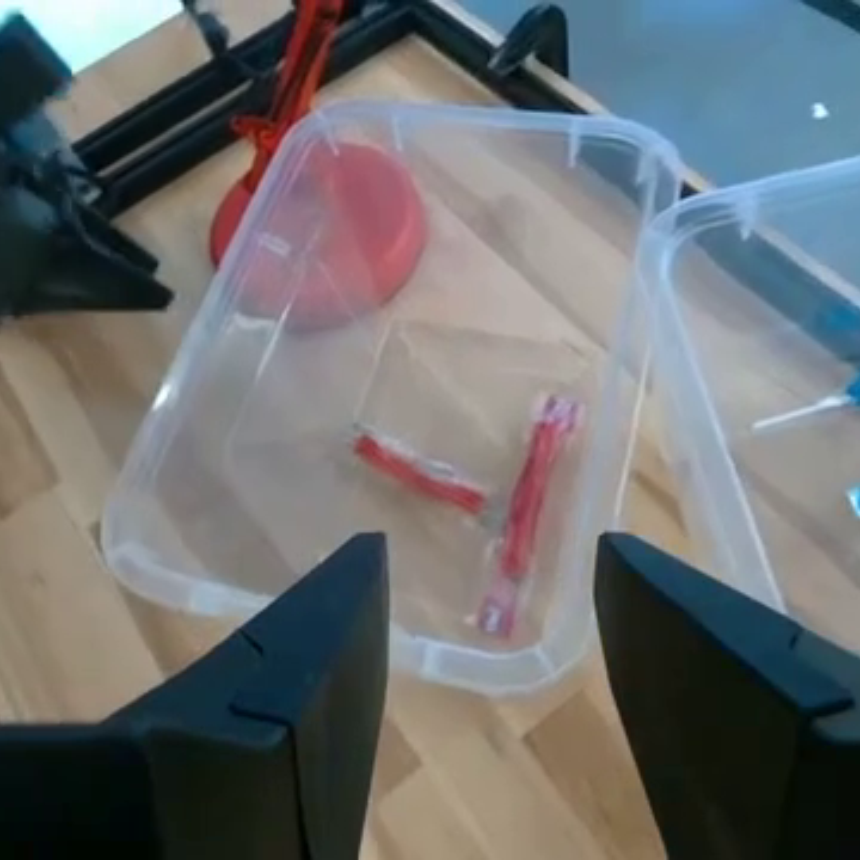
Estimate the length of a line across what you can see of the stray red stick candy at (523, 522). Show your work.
Real size ≈ 14.2 cm
Edges: (488, 630), (565, 397)
Size in the image = √((565 - 488)² + (630 - 397)²) = 245 px
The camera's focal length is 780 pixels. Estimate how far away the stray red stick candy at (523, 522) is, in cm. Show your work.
Distance from the camera = focal length × real size / size in the image = 780 × 14.2 / 245 = 45.2 cm
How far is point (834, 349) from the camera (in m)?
0.444
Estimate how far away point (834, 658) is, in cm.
6.8
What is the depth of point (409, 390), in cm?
47.7
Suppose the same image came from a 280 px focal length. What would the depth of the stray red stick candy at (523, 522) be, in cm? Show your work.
Distance from the camera = focal length × real size / size in the image = 280 × 14.2 / 245 = 16.2 cm
